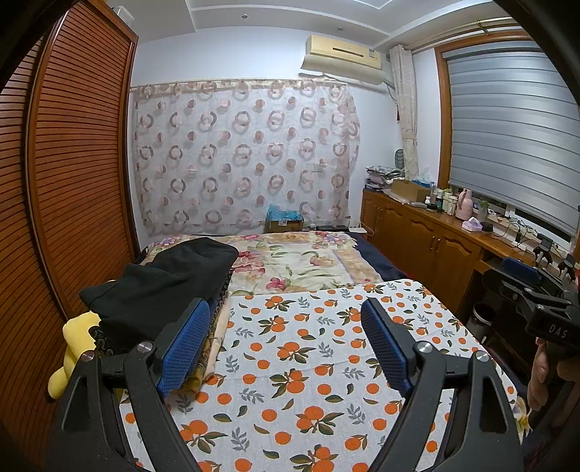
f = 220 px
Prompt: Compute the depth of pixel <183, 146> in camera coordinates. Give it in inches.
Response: Pixel <183, 146> sits about 67.6 inches away.

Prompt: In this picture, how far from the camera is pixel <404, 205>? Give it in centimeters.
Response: Pixel <404, 205> sits about 159.3 centimeters away.

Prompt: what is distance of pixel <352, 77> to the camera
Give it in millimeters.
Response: I'd estimate 1661 millimeters.

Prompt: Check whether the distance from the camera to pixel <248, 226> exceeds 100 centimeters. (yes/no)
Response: Yes.

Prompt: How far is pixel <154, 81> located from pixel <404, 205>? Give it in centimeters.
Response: Best guess: 250.6 centimeters.

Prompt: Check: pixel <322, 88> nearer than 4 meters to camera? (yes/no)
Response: Yes.

